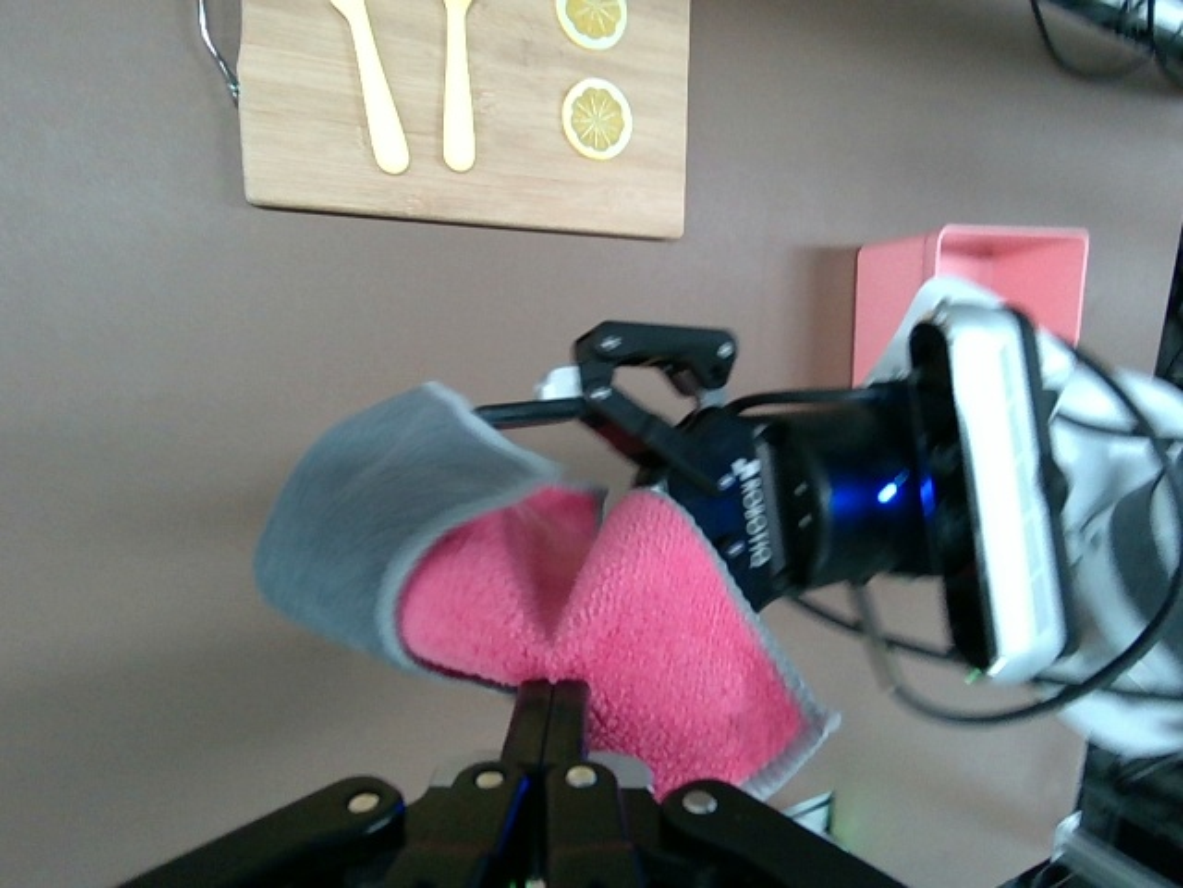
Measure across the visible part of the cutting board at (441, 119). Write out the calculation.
Real size ≈ 32.2 cm
Edges: (241, 119), (684, 119)
Size in pixels = 684 - 241 = 443 px
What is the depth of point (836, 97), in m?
0.654
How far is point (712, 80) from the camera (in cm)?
58.2
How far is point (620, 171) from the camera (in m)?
0.546
